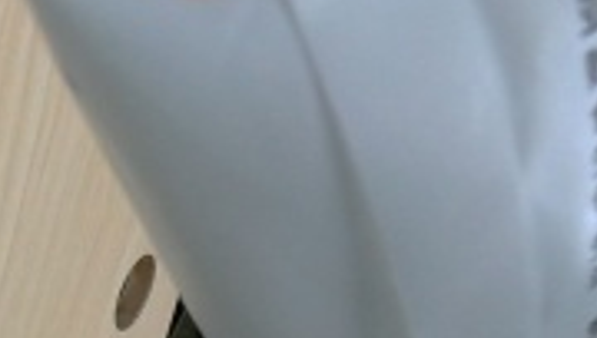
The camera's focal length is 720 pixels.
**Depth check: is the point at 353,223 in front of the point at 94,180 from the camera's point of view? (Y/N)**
Y

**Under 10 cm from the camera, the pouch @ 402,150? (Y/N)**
Y

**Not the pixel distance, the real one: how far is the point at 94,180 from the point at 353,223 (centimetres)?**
It's about 32 cm.

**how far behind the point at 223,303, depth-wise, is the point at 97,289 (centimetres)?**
The point at 97,289 is farther by 34 cm.

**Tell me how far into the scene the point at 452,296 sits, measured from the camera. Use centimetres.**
It's about 6 cm away.

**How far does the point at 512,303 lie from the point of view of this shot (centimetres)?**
The depth is 6 cm.

